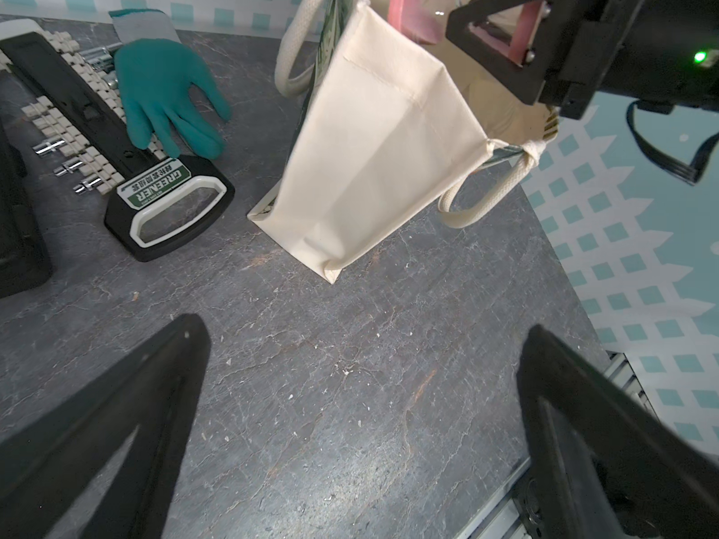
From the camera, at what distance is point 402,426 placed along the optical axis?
390mm

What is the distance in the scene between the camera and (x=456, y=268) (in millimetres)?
497

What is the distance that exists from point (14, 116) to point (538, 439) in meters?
0.482

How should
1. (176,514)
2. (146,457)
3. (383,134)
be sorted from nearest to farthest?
(146,457) → (383,134) → (176,514)

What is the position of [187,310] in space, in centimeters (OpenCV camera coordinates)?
(-18.0, 4.0, 30.2)

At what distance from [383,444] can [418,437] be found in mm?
50

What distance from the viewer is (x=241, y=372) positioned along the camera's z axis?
0.320 metres

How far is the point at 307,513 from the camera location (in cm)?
30.0

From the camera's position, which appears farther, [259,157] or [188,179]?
[259,157]

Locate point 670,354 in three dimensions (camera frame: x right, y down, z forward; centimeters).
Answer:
(55.6, 14.2, 59.2)

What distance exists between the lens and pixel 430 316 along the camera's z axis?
0.450 m

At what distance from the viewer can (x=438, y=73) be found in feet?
0.546

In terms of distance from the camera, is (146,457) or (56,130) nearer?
(146,457)

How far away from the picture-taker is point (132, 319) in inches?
11.03

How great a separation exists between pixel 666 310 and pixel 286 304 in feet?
2.186

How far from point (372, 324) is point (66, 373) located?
0.316 m

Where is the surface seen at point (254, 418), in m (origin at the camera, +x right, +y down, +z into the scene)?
(-0.112, 0.147, 0.313)

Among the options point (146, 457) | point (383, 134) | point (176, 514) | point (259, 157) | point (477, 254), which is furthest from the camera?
point (477, 254)

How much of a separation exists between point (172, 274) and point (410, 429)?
1.090 feet

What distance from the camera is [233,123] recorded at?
14.97 inches

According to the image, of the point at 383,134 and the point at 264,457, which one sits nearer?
the point at 383,134

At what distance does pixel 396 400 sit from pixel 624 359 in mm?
528

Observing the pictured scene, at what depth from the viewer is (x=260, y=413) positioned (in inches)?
12.51
